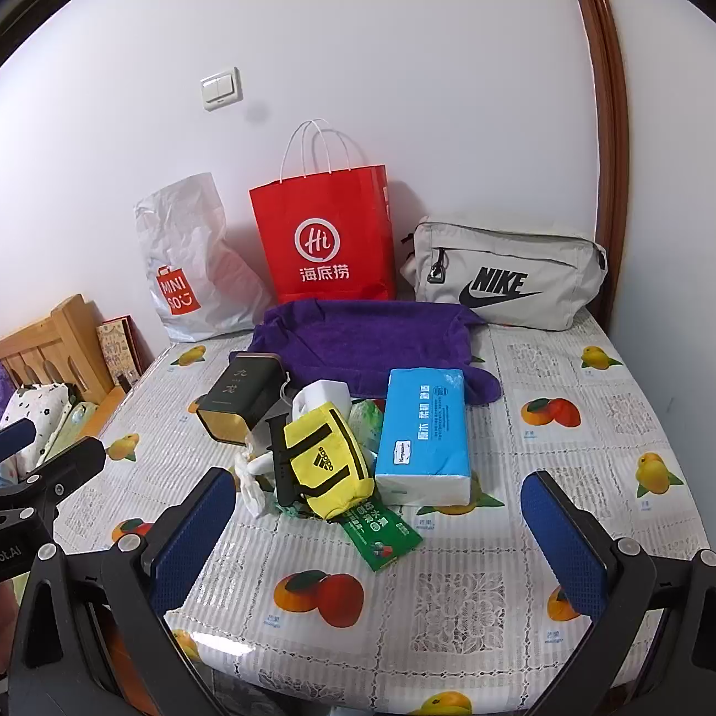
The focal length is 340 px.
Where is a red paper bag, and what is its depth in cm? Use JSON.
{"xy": [326, 229], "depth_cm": 54.7}
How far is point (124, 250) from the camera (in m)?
0.691
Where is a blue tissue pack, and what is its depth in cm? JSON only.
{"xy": [424, 441], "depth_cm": 31.5}
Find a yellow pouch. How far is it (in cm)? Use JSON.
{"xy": [326, 458], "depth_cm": 32.1}
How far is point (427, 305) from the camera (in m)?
0.580
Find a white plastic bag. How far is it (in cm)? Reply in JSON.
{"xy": [206, 292], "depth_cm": 54.8}
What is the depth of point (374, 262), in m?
0.574
